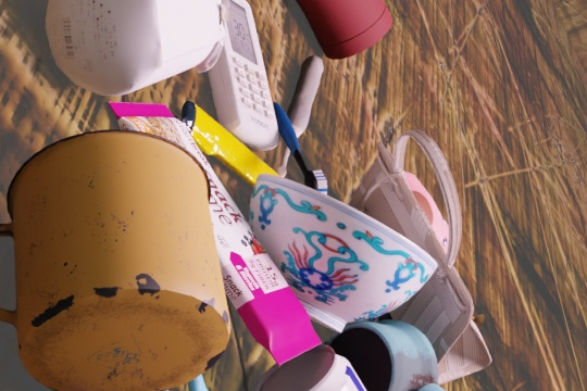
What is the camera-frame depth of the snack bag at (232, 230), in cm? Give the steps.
Edge pixels: (137, 102), (299, 355)
Physical span across the view: about 19.4 cm
Span in pixels = sqrt((299 - 137)^2 + (355 - 102)^2) = 300 px
Focal length: about 1000 px
Depth = focal length * physical span / span in pixels = 1000 * 19.4 / 300 = 64.7 cm
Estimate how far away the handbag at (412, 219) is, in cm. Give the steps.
Edge pixels: (383, 144), (468, 376)
Physical span across the view: about 19.3 cm
Span in pixels = sqrt((468 - 383)^2 + (376 - 144)^2) = 247 px
Depth = focal length * physical span / span in pixels = 1000 * 19.3 / 247 = 78.1 cm
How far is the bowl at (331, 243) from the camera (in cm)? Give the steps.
Edge pixels: (252, 190), (422, 287)
Physical span across the view: about 14.0 cm
Span in pixels = sqrt((422 - 252)^2 + (287 - 190)^2) = 196 px
Depth = focal length * physical span / span in pixels = 1000 * 14.0 / 196 = 71.4 cm
